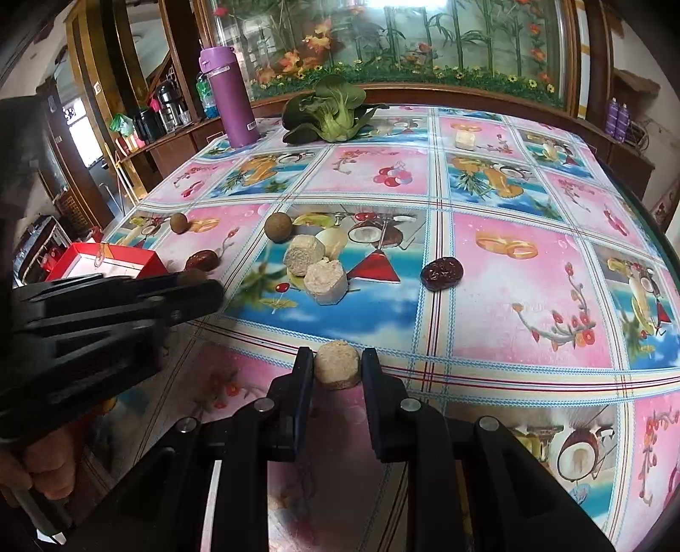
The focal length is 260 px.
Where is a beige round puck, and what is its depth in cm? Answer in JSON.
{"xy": [338, 370], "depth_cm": 11.2}
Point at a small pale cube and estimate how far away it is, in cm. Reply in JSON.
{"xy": [464, 139], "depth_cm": 27.4}
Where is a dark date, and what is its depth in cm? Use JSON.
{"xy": [442, 273], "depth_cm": 14.2}
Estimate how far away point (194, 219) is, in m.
0.261
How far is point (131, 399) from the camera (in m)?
0.127
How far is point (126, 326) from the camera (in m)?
0.068
